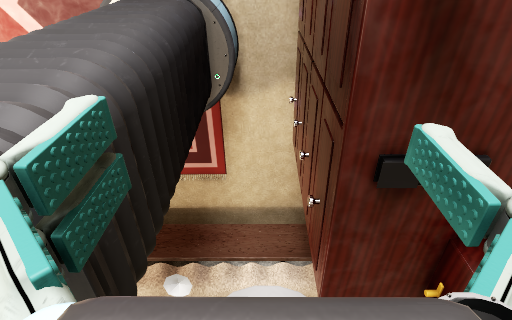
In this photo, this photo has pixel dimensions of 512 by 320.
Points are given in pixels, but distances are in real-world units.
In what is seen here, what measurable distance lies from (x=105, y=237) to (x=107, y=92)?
195 millimetres

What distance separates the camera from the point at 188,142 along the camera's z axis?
811mm

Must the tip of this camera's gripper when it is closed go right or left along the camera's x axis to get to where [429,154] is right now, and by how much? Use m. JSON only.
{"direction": "right", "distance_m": 0.060}

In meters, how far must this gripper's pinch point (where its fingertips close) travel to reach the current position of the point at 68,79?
0.366

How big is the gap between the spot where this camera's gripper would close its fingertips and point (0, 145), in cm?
26.5

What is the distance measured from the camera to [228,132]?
5.169 ft

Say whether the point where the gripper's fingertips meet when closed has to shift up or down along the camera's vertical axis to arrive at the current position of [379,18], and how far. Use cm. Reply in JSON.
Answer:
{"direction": "up", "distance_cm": 17.7}

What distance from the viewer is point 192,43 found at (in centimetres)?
87.1

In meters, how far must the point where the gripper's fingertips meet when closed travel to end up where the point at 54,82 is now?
0.367

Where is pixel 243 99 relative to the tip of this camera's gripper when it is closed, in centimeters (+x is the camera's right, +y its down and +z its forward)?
(-6.1, -27.6, 134.5)

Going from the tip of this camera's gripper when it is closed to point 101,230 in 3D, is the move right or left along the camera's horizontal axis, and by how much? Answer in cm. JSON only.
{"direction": "left", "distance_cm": 6.1}

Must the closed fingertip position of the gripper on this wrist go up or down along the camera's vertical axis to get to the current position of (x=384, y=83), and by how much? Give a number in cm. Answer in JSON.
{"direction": "up", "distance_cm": 10.4}

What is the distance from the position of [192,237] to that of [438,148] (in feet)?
5.117

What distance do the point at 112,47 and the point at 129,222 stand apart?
0.288 metres

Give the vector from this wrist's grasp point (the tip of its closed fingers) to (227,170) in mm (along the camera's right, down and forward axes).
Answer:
(-157, 63, 1572)

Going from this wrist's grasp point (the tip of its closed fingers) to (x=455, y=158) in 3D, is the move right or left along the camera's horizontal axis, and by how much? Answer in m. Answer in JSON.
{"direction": "right", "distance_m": 0.063}

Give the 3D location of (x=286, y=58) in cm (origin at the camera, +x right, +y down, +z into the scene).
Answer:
(13.2, -44.0, 137.0)

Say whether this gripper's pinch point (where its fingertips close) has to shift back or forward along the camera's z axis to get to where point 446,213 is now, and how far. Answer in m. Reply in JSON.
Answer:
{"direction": "back", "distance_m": 0.028}

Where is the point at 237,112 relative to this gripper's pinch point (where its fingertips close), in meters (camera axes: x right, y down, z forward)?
(-0.092, -0.221, 1.382)

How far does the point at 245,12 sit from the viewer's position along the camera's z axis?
4.170 feet
